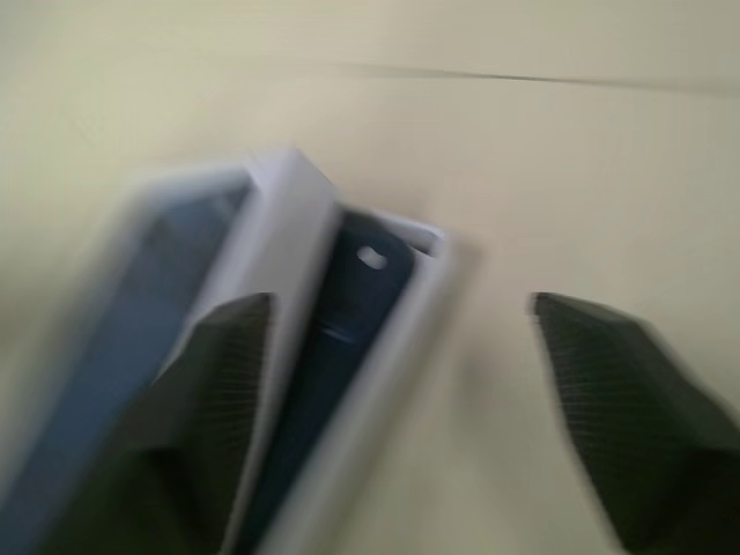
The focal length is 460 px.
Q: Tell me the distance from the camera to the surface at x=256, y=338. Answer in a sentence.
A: The surface at x=256, y=338 lies at roughly 8.8 cm from the camera.
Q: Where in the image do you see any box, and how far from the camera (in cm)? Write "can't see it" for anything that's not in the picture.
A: x=407, y=304, 13.9 cm
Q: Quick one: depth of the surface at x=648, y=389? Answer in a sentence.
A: In this image, the depth of the surface at x=648, y=389 is roughly 6.5 cm.
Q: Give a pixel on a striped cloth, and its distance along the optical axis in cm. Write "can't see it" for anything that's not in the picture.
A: can't see it
